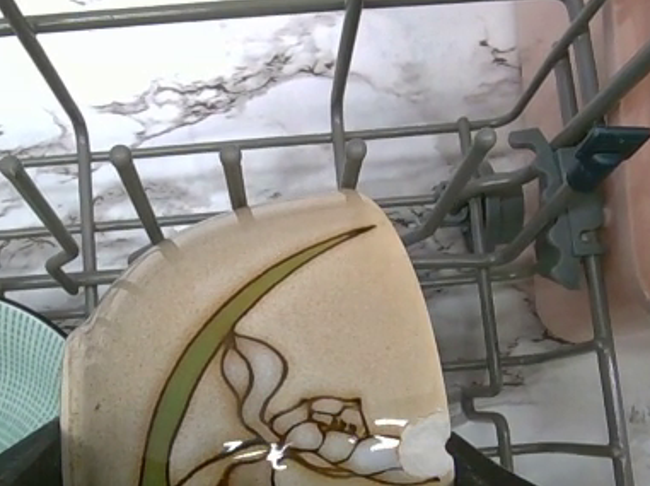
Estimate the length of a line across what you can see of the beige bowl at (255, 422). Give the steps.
True size ≈ 6.4 cm
Edges: (63, 466), (444, 441)
Size in pixels = √((444 - 63)² + (466 - 441)²) = 382 px
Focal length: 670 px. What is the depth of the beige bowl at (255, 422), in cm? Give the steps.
Depth = focal length × true size / size in pixels = 670 × 6.4 / 382 = 11.2 cm
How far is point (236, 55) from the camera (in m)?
0.280
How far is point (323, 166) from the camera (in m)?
0.273
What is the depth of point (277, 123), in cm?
27.6
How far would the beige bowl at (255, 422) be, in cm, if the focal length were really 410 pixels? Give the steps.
Depth = focal length × true size / size in pixels = 410 × 6.4 / 382 = 6.9 cm
